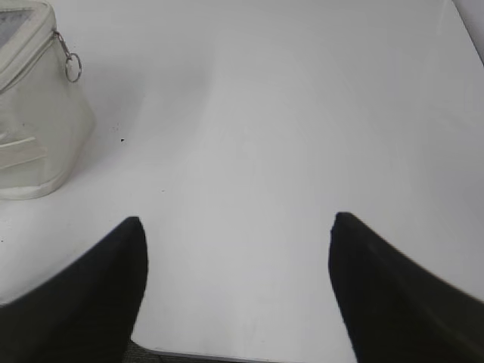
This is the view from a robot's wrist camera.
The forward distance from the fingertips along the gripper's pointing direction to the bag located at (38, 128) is 7.9 in.
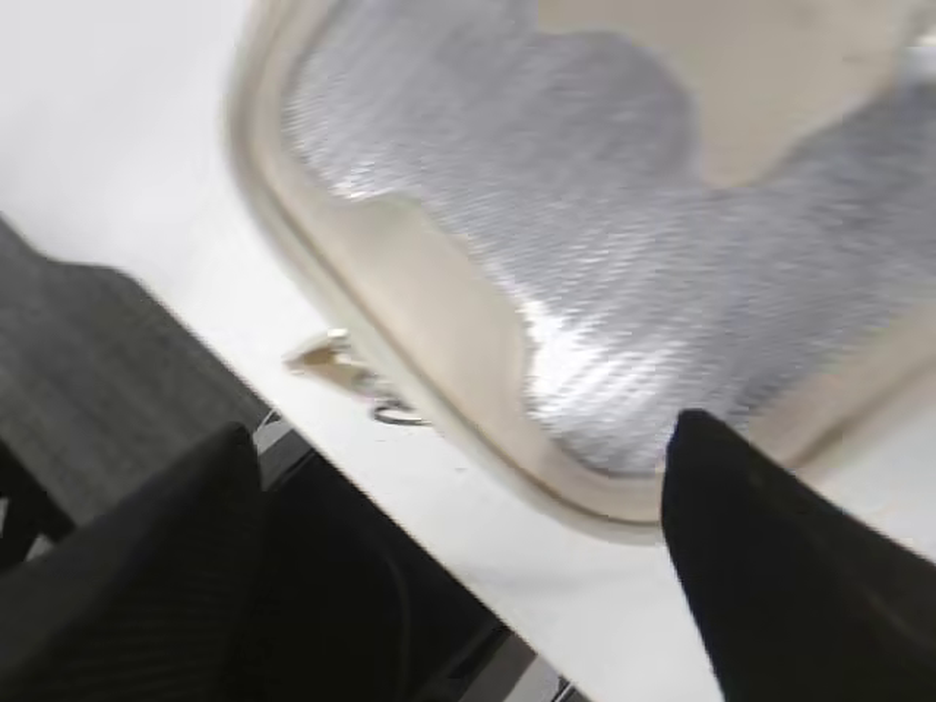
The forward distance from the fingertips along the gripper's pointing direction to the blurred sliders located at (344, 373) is 6.8 in.
